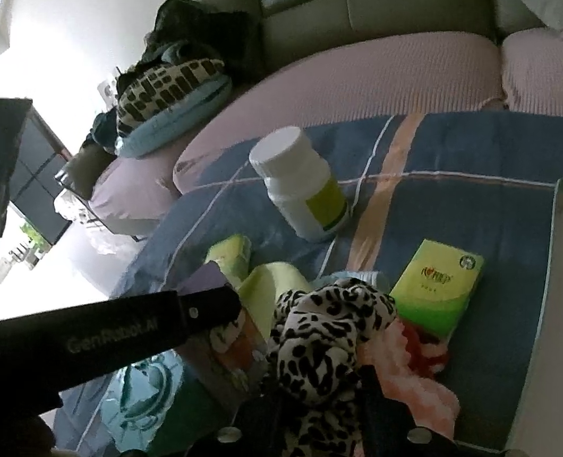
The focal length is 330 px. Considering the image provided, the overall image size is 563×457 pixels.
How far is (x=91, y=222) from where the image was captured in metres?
2.521

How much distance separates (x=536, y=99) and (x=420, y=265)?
0.364 meters

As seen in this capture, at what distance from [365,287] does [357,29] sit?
36.52 inches

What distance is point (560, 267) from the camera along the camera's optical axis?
15.4cm

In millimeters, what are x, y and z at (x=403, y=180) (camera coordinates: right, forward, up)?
(111, 287, 48)

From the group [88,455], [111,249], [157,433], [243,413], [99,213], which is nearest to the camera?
[243,413]

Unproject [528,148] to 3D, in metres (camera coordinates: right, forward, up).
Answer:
(0.229, 0.241, 0.089)

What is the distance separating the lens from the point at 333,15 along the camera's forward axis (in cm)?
83.2

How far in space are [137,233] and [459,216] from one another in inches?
51.52

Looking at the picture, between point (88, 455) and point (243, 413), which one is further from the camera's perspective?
point (88, 455)

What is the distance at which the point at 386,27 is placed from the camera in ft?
2.481

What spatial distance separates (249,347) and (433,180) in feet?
0.706

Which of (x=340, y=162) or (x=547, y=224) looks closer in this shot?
(x=547, y=224)

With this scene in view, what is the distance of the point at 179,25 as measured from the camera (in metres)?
1.041

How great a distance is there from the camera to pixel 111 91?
69.69 inches

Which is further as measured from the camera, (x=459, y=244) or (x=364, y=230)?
(x=364, y=230)

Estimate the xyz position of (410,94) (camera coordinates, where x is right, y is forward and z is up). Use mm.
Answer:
(189, 448, 216)

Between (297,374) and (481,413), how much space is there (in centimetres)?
11.8

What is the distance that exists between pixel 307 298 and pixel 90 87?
2.905 metres

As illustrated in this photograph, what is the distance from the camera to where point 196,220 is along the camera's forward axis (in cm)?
41.0

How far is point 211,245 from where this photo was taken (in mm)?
360

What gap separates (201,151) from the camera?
74.9cm

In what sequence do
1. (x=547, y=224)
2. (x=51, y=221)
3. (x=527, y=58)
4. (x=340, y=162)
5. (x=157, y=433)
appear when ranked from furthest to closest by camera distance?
(x=51, y=221), (x=527, y=58), (x=340, y=162), (x=547, y=224), (x=157, y=433)
